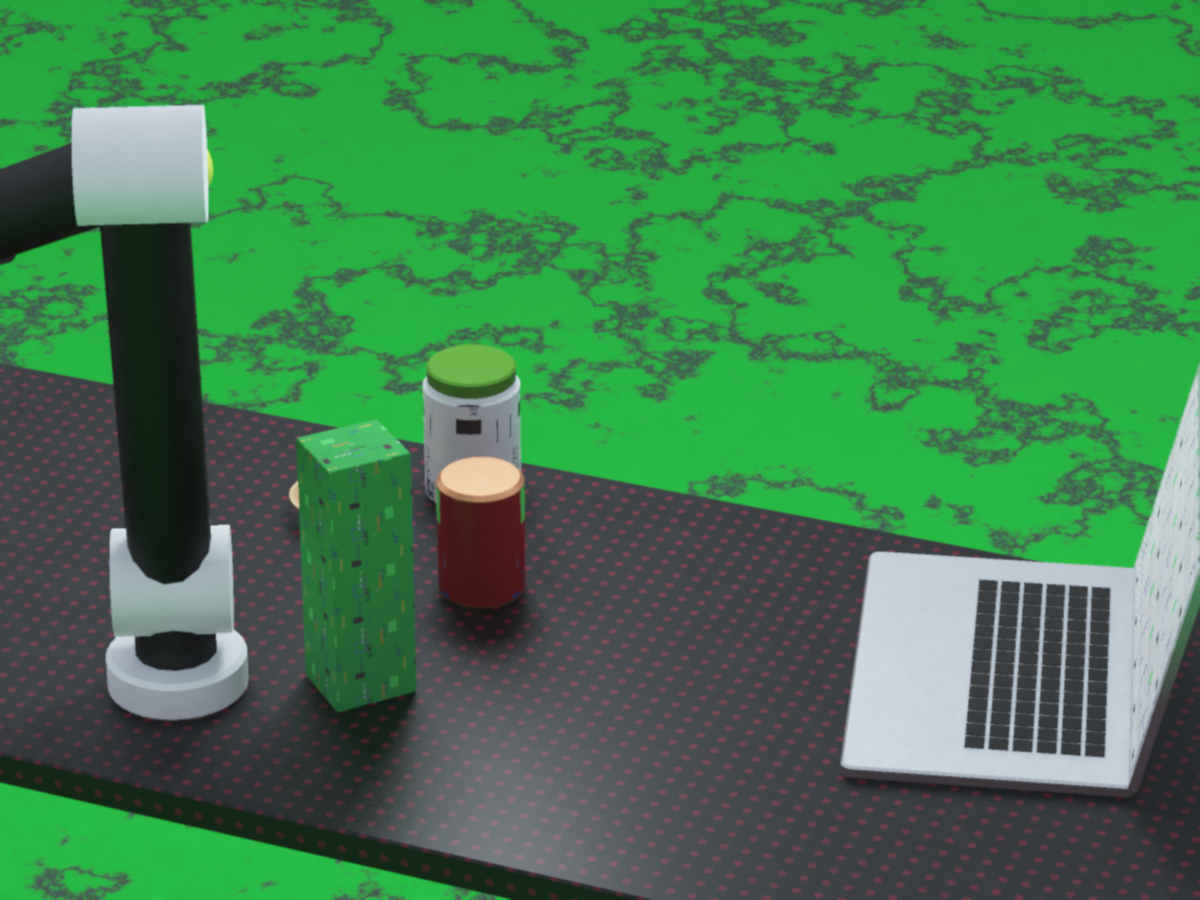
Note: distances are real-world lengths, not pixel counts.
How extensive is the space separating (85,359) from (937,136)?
137.6 cm

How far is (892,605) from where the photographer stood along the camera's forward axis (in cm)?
336.7

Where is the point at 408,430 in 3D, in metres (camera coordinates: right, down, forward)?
(-0.244, -0.025, 5.108)

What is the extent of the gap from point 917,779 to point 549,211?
262.1cm

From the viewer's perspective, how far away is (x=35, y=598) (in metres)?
3.399

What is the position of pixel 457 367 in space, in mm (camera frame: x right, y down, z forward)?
(-124, -72, 3491)

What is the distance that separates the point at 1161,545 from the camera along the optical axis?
327.5cm

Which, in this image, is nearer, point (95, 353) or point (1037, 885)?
point (1037, 885)

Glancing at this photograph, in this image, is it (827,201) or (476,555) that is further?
(827,201)

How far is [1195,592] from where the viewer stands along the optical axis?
3036mm

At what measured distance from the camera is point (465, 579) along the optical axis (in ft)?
11.051

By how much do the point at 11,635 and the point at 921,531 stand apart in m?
1.773

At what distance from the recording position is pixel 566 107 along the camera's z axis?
599.9cm

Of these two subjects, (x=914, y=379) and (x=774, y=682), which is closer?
(x=774, y=682)

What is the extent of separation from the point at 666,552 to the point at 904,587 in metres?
0.216

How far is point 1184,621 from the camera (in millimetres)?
3049

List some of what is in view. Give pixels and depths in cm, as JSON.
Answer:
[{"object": "box", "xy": [357, 564], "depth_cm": 318.6}, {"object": "can", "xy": [481, 532], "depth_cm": 334.4}]

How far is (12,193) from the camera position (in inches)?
118.97
